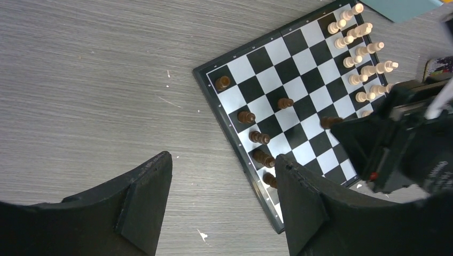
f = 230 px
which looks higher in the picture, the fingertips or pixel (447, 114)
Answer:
Pixel (447, 114) is higher in the picture.
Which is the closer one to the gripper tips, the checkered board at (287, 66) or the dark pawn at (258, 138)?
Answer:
Looks like the dark pawn.
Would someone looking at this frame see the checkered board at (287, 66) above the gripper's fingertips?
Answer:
Yes.
